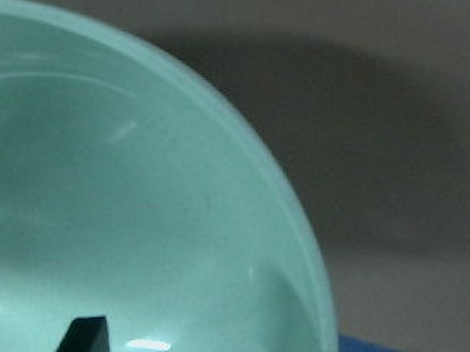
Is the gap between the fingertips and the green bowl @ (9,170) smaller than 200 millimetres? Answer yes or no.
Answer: yes
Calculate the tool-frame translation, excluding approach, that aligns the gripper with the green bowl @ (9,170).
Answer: 84 millimetres left, then 30 millimetres up
